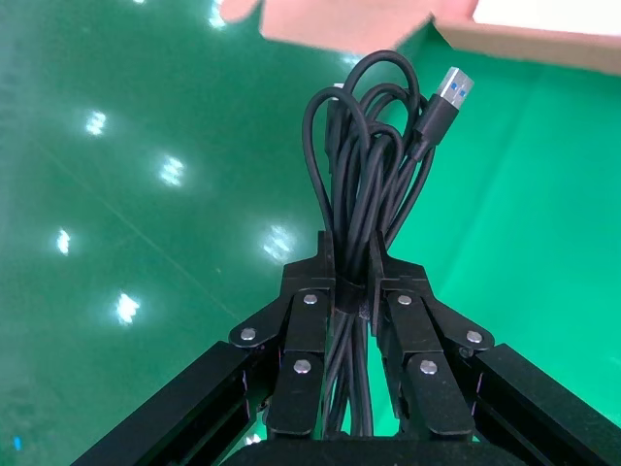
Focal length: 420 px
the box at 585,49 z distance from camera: 0.278 m
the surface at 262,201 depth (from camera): 0.473 m
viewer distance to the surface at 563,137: 0.306 m
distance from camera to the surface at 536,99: 0.315 m
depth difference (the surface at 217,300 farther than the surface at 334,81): 0.101 m
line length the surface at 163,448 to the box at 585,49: 0.335 m
